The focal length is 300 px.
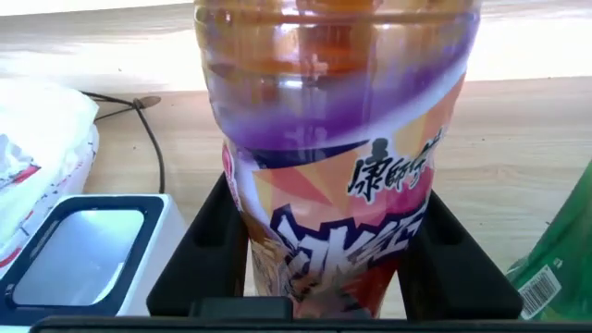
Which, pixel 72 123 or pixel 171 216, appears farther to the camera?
pixel 72 123

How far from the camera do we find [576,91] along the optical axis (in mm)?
439

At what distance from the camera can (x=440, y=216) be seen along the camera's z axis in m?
0.09

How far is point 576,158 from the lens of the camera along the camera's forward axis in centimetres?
33.0

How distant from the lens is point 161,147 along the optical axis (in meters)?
0.41

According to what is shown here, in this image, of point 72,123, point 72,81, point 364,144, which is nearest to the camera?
point 364,144

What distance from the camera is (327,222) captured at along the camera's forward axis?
70 mm

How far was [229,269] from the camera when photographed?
0.07 m

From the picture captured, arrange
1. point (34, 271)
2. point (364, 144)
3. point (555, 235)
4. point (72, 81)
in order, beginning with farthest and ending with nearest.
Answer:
point (72, 81), point (34, 271), point (555, 235), point (364, 144)

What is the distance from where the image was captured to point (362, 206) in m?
0.07

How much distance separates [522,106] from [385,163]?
1.536 ft

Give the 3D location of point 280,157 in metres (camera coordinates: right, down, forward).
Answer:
(-0.003, -0.002, 0.065)

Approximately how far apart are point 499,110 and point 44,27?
2.343ft

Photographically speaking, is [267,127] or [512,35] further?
[512,35]

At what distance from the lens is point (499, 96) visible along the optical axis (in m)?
0.44

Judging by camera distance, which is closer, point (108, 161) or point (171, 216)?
point (171, 216)

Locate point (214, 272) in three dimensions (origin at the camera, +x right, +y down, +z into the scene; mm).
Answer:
(-19, 25, 74)

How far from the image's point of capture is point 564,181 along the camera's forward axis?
30.5 centimetres

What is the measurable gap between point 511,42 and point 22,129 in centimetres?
69.6

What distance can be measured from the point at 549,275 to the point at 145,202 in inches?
10.27

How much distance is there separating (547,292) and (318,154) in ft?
0.63

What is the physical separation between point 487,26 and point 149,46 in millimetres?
525

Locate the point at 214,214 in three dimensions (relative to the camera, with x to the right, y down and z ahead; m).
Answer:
(-0.023, 0.014, 0.091)
